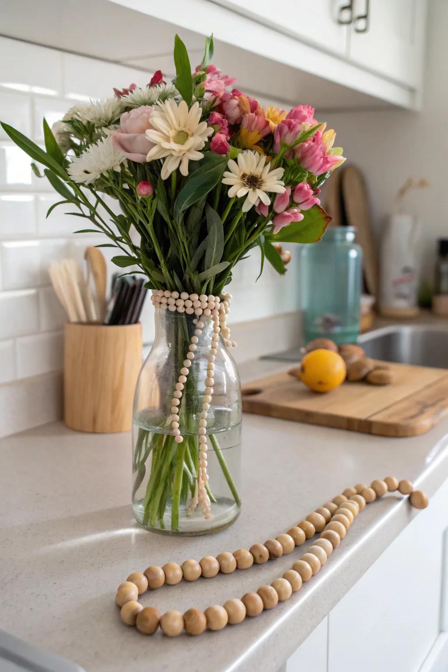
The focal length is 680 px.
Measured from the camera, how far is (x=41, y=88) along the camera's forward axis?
1.08 metres

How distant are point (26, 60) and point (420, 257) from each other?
1.44 m

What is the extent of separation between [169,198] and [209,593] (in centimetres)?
37

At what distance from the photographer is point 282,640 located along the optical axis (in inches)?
23.1

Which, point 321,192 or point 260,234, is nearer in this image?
point 260,234

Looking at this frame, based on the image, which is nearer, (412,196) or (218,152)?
(218,152)

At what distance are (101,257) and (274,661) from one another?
0.75 meters

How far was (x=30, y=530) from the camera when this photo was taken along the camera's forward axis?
0.75m

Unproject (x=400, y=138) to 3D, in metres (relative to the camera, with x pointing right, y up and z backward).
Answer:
(0.54, 0.60, -2.08)

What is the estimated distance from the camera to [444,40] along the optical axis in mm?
1932

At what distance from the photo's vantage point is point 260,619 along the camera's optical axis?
23.0 inches

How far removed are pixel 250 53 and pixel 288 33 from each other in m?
0.08

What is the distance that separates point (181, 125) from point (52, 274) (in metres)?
0.53

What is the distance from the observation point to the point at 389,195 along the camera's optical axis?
6.97 feet

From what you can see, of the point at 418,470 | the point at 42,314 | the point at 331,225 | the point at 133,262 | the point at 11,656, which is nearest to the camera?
the point at 11,656

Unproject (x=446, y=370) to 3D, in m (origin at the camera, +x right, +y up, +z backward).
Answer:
(0.51, -0.08, -1.55)

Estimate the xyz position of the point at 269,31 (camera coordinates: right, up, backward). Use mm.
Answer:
(75, 496, -1108)

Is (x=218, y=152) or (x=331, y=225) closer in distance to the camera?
(x=218, y=152)

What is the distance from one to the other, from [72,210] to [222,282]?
53 centimetres

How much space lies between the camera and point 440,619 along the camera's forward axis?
43.6 inches

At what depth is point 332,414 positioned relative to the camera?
115cm

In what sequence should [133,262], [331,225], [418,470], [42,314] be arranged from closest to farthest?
1. [133,262]
2. [418,470]
3. [42,314]
4. [331,225]

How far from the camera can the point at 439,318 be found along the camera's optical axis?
81.7 inches
